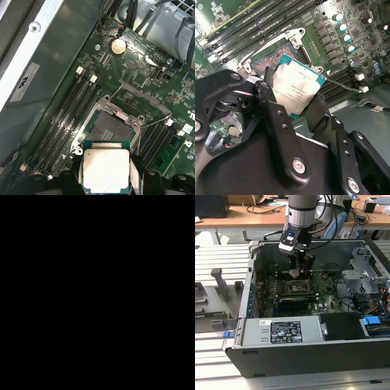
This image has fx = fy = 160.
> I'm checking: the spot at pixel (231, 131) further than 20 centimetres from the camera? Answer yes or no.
yes
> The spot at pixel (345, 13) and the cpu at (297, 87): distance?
~11.7 centimetres
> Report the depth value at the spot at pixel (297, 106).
~15.8 centimetres
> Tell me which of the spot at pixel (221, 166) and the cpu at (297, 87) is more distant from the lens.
the cpu at (297, 87)
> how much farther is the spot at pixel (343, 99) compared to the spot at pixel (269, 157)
~17.8 centimetres
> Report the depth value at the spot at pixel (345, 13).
~19.3 centimetres
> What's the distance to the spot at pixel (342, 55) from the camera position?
~21.5 centimetres
